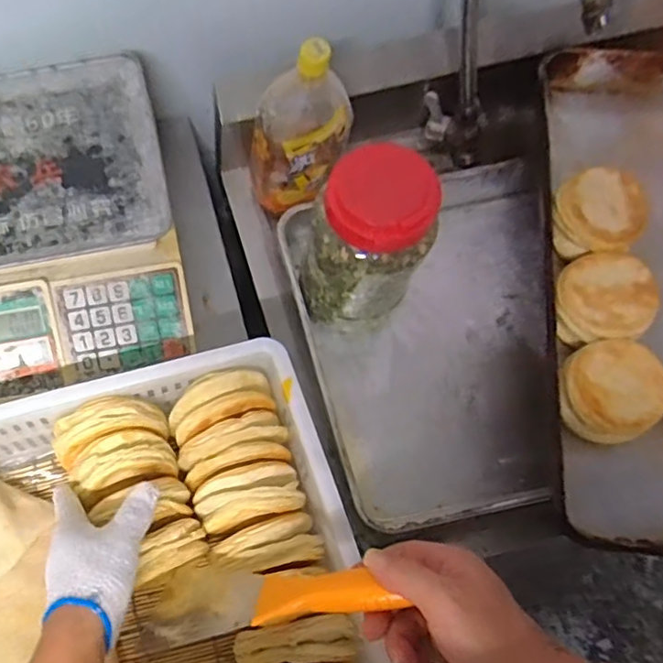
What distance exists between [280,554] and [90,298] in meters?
0.338

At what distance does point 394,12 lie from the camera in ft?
2.764

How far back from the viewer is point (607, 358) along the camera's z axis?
0.711m

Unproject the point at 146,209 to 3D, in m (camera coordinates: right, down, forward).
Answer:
(-0.199, -0.122, 0.637)

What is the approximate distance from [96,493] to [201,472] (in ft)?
0.330

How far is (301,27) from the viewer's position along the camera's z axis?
2.713 feet

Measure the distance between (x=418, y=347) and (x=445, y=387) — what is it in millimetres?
59

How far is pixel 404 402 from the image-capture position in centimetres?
74.5

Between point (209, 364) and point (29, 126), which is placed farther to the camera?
point (29, 126)

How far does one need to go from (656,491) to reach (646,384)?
4.68 inches

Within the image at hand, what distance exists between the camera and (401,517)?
670 mm

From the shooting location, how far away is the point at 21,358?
1.962 feet

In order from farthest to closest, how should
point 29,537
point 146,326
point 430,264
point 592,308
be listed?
point 430,264 > point 592,308 > point 146,326 > point 29,537

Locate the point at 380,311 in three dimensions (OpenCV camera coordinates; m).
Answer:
(0.047, -0.013, 0.742)

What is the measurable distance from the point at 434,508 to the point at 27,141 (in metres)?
0.609

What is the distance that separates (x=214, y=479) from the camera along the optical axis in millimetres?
527

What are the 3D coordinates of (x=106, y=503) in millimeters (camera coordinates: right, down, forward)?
(-198, 150, 480)

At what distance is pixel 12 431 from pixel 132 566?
0.716ft

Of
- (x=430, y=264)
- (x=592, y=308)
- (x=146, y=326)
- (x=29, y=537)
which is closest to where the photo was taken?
(x=29, y=537)

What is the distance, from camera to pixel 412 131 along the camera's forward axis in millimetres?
939

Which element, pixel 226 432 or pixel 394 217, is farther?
pixel 394 217

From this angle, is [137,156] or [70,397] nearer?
[70,397]

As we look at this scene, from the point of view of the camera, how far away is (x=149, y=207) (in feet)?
2.092
